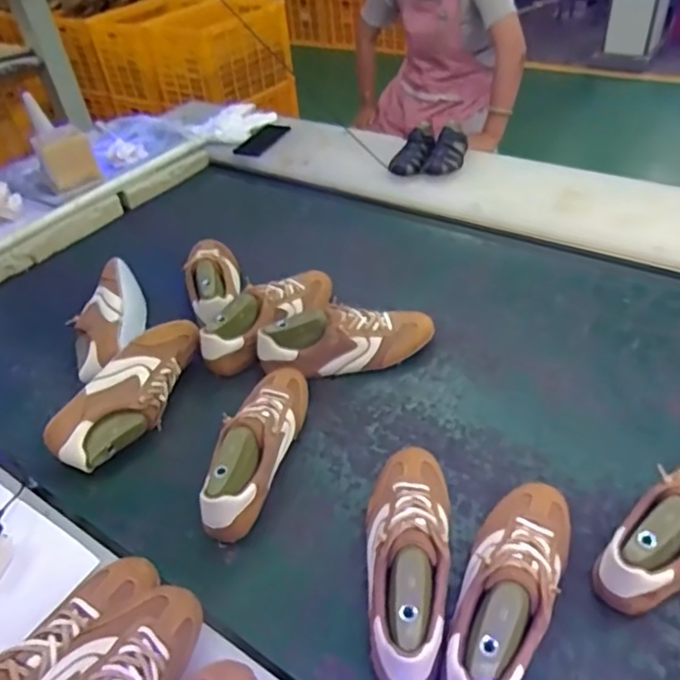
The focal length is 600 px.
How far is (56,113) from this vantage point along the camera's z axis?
243.2cm

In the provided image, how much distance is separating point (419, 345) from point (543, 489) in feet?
0.98

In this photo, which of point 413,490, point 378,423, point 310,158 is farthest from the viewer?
point 310,158

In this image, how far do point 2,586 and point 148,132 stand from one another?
1.18 m

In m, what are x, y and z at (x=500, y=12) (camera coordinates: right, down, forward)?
(0.458, -0.937, 1.716)

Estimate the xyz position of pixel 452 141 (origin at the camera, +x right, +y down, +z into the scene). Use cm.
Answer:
(24.4, -43.0, 129.8)

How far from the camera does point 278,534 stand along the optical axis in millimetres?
726

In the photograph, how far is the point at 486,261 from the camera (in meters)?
1.10

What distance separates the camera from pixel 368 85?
2140 mm

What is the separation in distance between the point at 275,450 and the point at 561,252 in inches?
26.15

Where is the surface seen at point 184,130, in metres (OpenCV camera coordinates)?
(-0.393, -0.533, 1.520)

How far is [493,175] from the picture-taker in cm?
122.4

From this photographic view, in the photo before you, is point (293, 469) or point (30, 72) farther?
point (30, 72)

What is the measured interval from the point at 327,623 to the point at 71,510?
1.281ft

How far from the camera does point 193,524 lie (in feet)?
2.40

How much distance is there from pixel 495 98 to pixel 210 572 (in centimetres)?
158.1

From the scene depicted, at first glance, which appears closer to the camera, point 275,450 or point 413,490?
point 413,490

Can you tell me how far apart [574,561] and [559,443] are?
0.17 m

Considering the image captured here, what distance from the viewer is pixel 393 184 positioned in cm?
128.9

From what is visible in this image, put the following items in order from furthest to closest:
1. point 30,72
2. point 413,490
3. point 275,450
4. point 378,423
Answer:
point 30,72 → point 378,423 → point 275,450 → point 413,490

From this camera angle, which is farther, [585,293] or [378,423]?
[585,293]

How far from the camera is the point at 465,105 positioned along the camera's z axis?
6.461 ft

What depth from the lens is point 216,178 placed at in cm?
141.9
